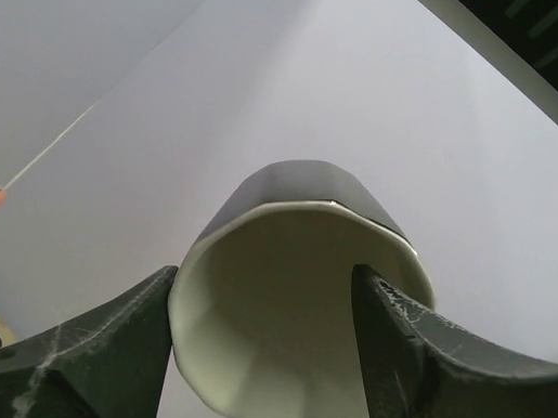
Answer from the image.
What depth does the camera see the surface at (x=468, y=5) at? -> 84.6 in
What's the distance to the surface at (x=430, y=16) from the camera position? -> 30.4 in
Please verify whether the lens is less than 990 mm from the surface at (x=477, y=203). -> Yep
